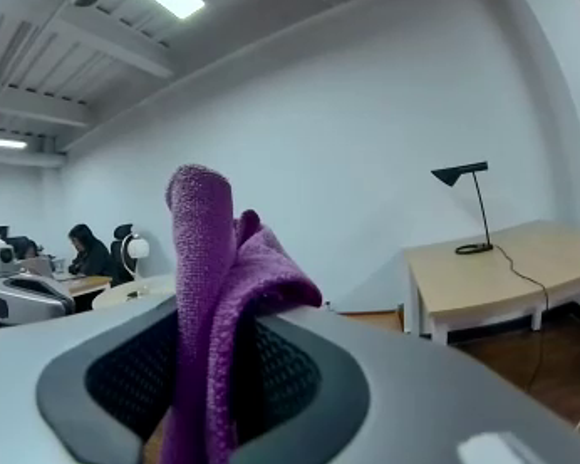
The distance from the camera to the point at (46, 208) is 288 cm.
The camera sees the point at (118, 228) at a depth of 238 cm.
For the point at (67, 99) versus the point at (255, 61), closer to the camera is the point at (255, 61).
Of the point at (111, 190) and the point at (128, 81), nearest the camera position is the point at (128, 81).
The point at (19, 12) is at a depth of 58 cm.
